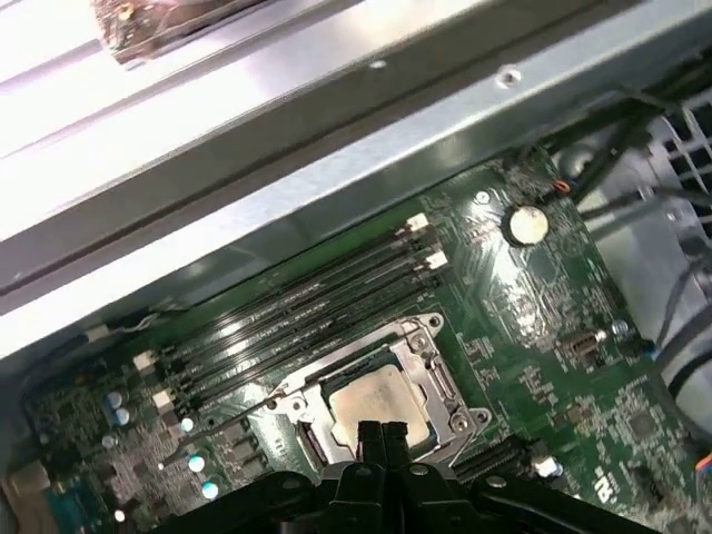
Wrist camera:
Looking through the camera, the silvery cpu cover @ <428, 354> is about 22.5 cm away.
Point <214, 405> lies at a distance from the silvery cpu cover @ <428, 354> of about 11.3 cm.
In the depth comparison of point <194, 194> and point <326, 328>, the closer one is point <194, 194>.
From where the picture was taken, point <195, 23> is about 24.9 cm away.
Point <345, 415> lies at a distance from point <326, 328> of about 4.4 cm.
